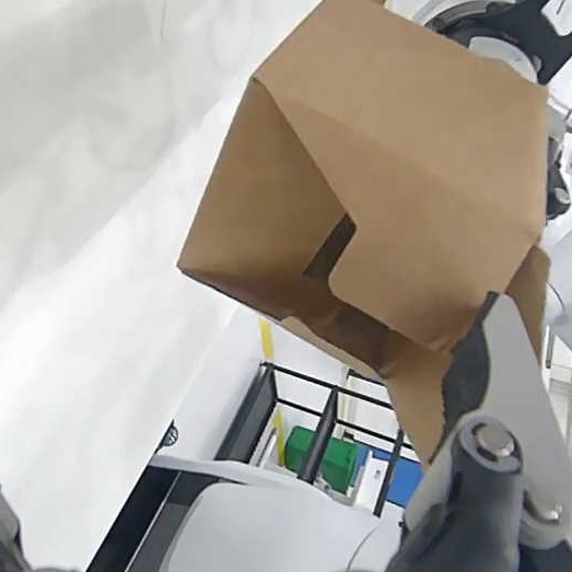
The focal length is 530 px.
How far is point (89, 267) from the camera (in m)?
0.280
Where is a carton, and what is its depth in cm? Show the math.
Position in the image: (377, 185)
Opposite edges: (256, 72), (540, 345)
Apparent span = √((540 − 256)² + (345 − 72)²) = 394 px
Real span ≈ 9.8 cm
Depth = focal length × real span / apparent span = 530 × 9.8 / 394 = 13.2 cm
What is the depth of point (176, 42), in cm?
29.4
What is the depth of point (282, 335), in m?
2.828
